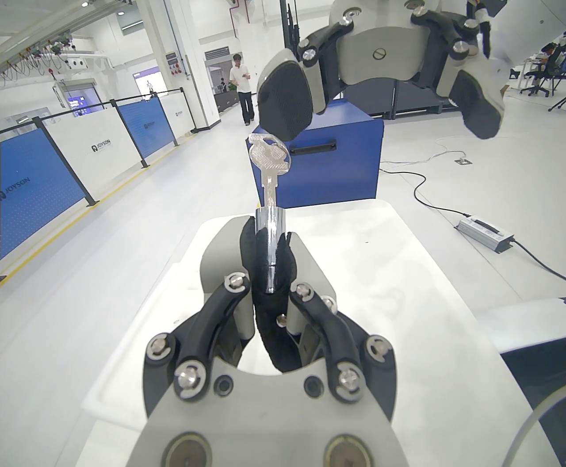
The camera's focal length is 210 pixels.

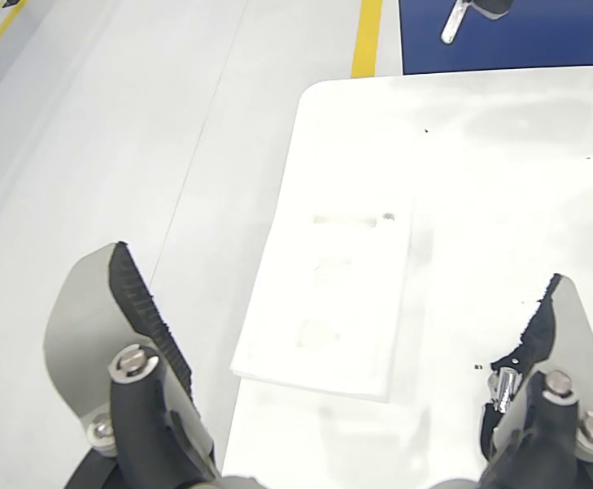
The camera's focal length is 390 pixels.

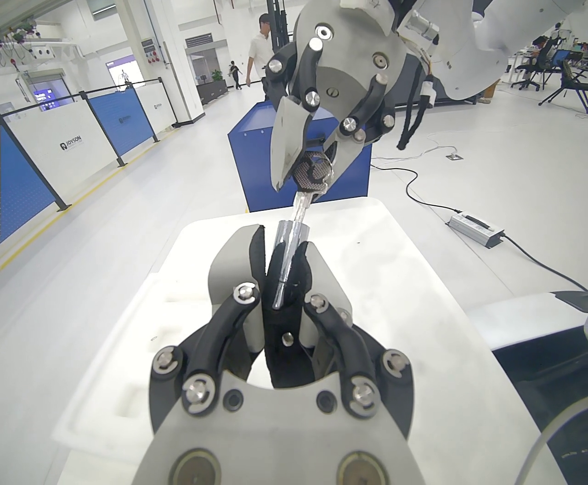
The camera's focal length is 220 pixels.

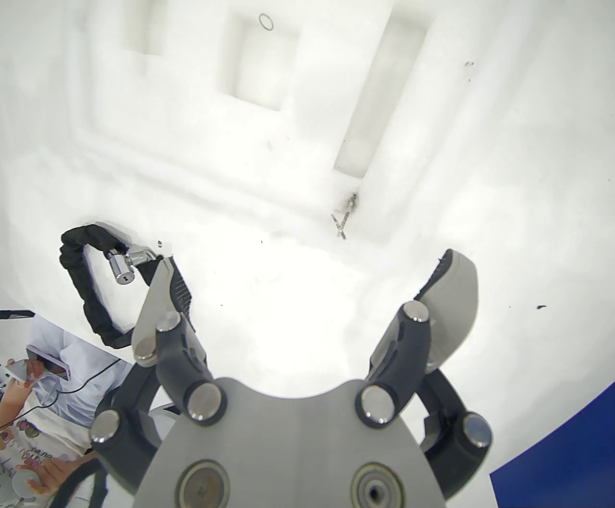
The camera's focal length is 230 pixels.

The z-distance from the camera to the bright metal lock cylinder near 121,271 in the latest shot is 25.2 cm.
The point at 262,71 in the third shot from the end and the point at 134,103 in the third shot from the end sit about 62.6 cm from each other.
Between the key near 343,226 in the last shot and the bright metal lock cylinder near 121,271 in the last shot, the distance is 25.0 cm.
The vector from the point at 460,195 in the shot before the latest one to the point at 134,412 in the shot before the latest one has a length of 213.5 cm.
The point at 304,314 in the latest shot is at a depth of 26.5 cm.
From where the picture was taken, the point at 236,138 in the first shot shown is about 450.0 cm away.
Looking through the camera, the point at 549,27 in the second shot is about 62.7 cm away.
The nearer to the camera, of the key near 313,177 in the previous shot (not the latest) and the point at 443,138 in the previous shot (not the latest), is the key near 313,177 in the previous shot (not the latest).
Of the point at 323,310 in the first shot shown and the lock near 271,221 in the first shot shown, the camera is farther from the lock near 271,221 in the first shot shown.
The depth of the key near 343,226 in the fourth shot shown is 18.7 cm.
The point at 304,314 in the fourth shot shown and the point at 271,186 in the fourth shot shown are 15.7 cm apart.
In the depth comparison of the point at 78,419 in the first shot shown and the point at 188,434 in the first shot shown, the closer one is the point at 188,434 in the first shot shown.
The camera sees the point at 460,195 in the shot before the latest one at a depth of 160.8 cm.
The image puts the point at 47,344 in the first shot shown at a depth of 115.9 cm.
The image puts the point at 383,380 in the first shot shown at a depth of 6.2 cm.
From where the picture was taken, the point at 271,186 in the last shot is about 17.5 cm away.
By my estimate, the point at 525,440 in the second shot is 7.0 cm from the camera.
